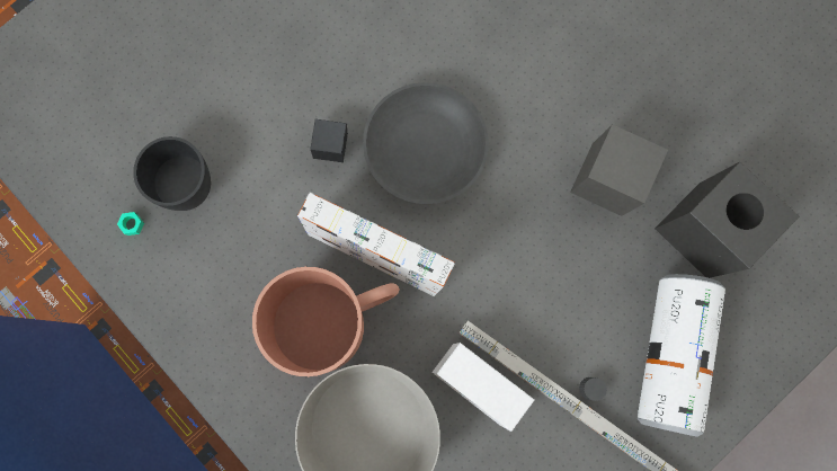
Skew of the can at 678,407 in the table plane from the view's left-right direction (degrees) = 78 degrees
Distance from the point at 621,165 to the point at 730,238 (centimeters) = 10.7 centimetres
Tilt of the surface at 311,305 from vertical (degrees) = 90 degrees
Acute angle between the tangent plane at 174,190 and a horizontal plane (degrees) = 0 degrees
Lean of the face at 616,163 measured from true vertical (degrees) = 90 degrees
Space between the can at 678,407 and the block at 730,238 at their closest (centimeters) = 1.0 centimetres
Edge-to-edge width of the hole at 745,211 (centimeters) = 3.1 centimetres
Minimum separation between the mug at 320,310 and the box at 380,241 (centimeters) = 1.1 centimetres
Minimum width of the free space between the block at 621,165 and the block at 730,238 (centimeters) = 3.2 centimetres
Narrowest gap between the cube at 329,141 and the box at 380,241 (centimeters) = 5.3 centimetres
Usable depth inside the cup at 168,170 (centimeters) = 3.7 centimetres
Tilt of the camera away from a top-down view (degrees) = 11 degrees
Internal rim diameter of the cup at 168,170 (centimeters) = 5.8 centimetres
